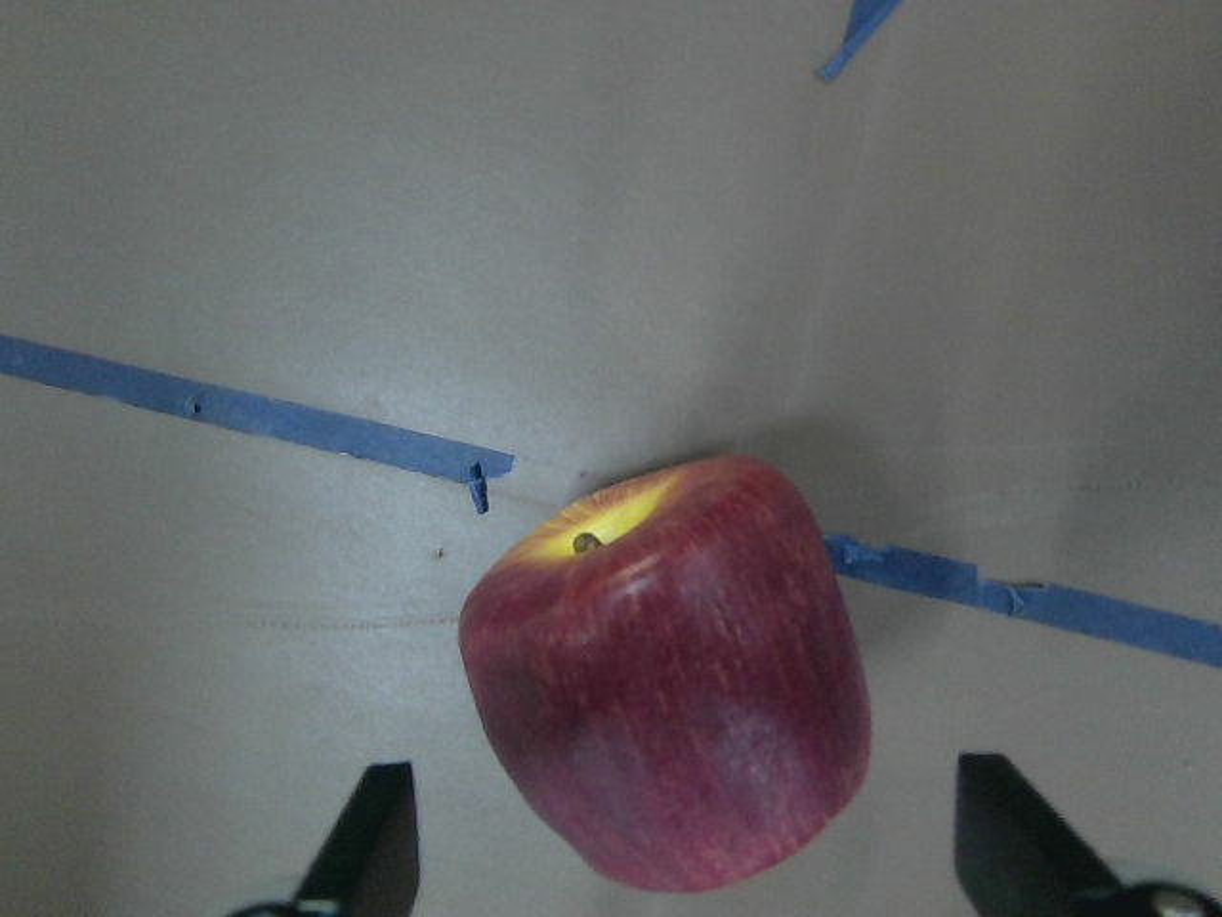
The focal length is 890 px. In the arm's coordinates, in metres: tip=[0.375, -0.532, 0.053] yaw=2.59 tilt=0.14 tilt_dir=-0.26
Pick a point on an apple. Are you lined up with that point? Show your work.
Apple: pixel (659, 648)
Spot straight below the gripper: (680, 778)
Offset right in the image ≈ -0.002 m
Offset up in the image ≈ 0.029 m
Image right, in the arm's axes = (cos(yaw), sin(yaw)) = (cos(2.59), sin(2.59)) = (-0.852, 0.524)
Image up, in the arm's axes = (-sin(yaw), cos(yaw)) = (-0.524, -0.852)
Move = offset right × image right + offset up × image up = -0.002 × (-0.852, 0.524) + 0.029 × (-0.524, -0.852) = (-0.013, -0.026) m
Goal = tip + move = (0.375, -0.532) + (-0.013, -0.026) = (0.362, -0.558) m
Distance to move = √((-0.013)² + (-0.026)²) = 0.029 m
Lined up (within 0.02 m)? 0.029 ≥ 0.02, so no
